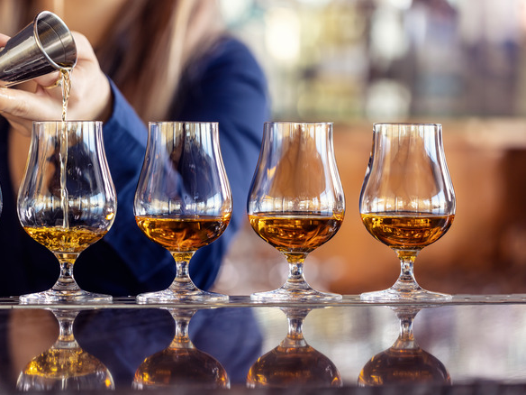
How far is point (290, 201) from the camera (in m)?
1.182
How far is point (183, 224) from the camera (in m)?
1.177
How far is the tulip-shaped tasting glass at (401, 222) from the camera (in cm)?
118.7
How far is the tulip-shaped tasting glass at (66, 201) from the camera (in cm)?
115.6
